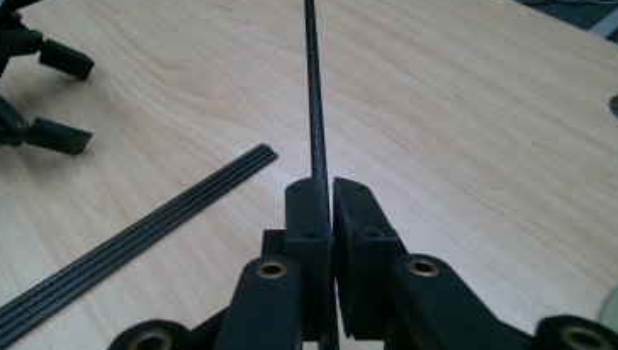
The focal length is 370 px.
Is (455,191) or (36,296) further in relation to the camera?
(455,191)

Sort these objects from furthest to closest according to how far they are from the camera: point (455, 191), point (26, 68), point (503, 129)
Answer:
point (26, 68) > point (503, 129) > point (455, 191)

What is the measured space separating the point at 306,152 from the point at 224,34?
17.9cm

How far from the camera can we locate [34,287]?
0.225m

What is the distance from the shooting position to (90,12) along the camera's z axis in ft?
1.341

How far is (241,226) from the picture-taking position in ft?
0.850

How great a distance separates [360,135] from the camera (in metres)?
0.311

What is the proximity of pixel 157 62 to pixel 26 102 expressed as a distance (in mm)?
122

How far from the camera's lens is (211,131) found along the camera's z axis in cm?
31.0

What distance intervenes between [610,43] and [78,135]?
509 millimetres

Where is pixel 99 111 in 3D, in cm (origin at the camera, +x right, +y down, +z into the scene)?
(-18.8, -5.7, 32.1)

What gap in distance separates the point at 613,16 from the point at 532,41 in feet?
5.030

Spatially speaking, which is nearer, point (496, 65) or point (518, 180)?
point (518, 180)

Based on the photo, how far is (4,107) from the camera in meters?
0.245

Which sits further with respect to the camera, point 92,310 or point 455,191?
point 455,191

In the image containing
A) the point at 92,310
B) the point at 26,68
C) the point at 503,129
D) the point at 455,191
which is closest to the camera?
the point at 92,310

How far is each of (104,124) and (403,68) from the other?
27.9 centimetres

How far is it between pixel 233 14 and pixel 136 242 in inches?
11.03

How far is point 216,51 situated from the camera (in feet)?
1.220

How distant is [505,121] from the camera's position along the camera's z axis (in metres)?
0.324

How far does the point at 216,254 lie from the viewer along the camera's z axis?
247mm

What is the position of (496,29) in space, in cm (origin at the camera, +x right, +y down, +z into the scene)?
(19.9, -15.5, 40.2)

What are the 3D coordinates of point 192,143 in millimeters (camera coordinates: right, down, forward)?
(-97, -26, 302)
